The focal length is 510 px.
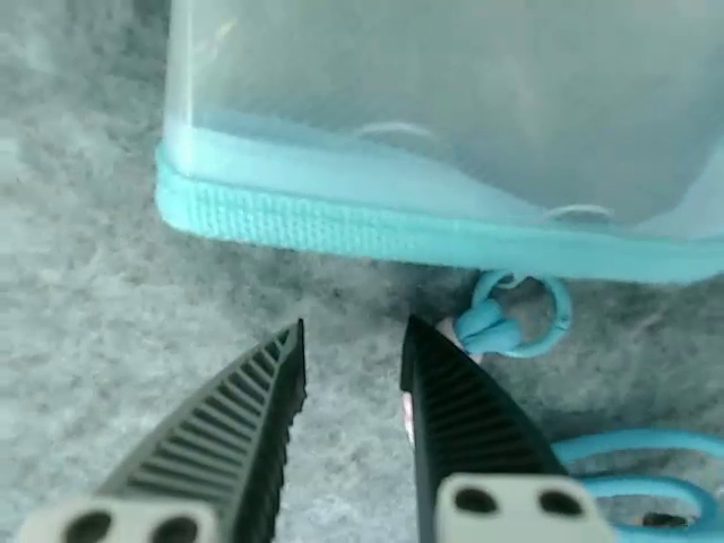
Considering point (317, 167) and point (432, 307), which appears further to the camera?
point (432, 307)

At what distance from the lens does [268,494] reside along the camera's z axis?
3.68 inches

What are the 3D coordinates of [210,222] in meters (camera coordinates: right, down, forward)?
(-0.024, -0.008, 0.088)

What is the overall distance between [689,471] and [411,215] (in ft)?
0.504

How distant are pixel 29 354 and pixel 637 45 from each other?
0.152 m

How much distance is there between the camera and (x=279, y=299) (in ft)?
0.420

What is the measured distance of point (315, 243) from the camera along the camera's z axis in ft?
0.301

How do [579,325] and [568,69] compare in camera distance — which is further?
[579,325]

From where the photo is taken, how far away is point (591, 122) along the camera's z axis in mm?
102

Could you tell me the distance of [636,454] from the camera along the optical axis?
0.168 metres

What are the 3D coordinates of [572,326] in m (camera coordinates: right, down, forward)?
(0.059, 0.015, 0.137)

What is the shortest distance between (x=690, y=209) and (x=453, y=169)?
5.5 centimetres

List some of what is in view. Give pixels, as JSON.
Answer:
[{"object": "teal ring", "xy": [524, 320]}]

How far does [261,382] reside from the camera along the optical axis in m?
0.106

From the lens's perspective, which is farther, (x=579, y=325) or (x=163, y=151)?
(x=579, y=325)

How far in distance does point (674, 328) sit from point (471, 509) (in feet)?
0.325

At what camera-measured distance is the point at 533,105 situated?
0.100m

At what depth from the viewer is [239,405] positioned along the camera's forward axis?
3.88 inches
